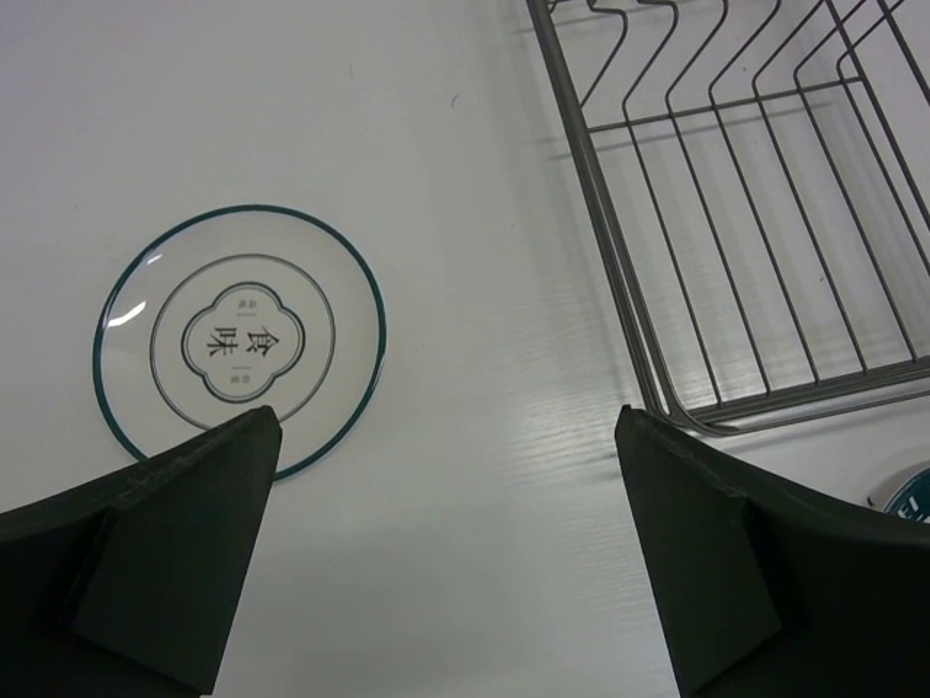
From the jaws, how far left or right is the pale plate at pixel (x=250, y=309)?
13.5 centimetres left

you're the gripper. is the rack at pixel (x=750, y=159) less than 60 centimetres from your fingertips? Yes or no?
yes

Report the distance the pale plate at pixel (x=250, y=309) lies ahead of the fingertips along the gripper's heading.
approx. 17.8 centimetres

